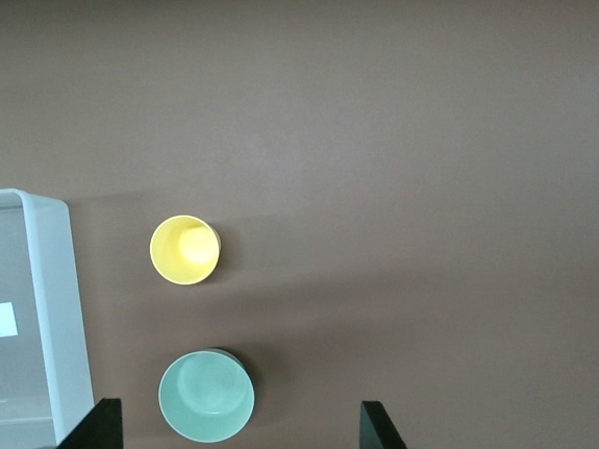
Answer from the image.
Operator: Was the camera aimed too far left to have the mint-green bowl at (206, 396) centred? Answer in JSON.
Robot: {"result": "no"}
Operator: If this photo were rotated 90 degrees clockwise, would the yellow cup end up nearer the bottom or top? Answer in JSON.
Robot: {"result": "top"}
